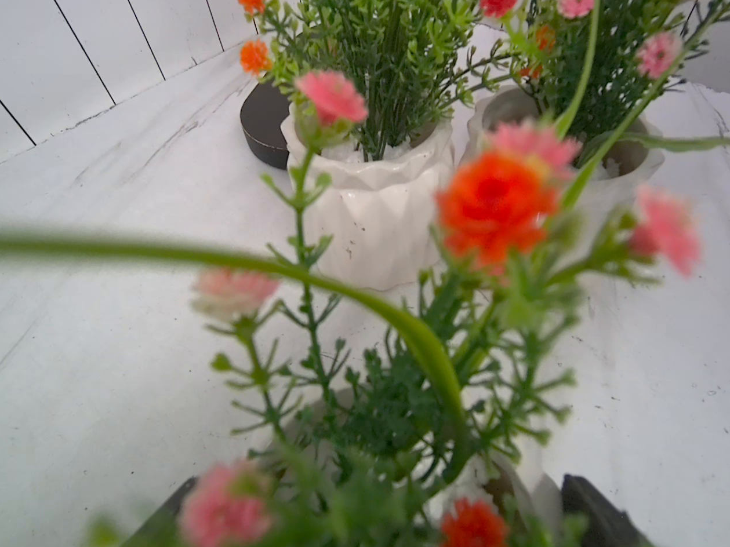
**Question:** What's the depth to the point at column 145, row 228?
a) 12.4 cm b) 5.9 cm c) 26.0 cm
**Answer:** c)

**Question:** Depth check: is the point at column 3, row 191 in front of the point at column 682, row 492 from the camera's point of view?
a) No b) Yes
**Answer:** a)

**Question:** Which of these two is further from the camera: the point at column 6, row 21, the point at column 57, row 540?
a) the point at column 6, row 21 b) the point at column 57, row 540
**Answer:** a)

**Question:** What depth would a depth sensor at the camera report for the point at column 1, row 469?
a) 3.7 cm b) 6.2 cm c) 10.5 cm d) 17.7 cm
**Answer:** d)

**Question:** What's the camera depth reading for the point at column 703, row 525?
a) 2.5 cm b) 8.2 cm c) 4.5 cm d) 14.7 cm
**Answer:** d)

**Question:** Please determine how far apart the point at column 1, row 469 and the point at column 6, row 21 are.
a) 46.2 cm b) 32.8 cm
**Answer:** b)

